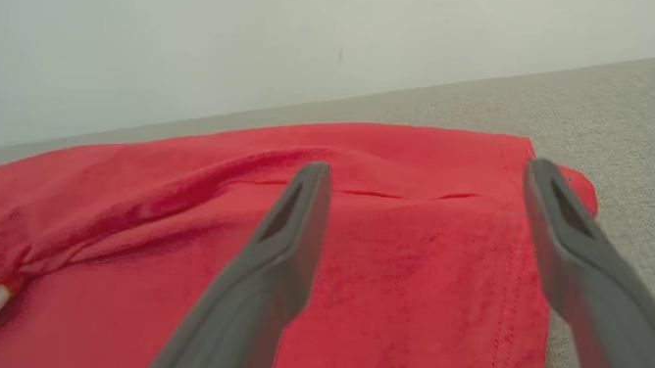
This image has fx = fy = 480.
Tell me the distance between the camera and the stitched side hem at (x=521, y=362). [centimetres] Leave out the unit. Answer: 16.4
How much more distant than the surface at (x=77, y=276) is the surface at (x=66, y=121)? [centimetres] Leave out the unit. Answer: 52.5
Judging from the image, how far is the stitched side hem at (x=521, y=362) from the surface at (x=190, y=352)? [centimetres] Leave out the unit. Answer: 13.3
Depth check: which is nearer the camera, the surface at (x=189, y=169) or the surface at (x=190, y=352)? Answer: surface at (x=190, y=352)
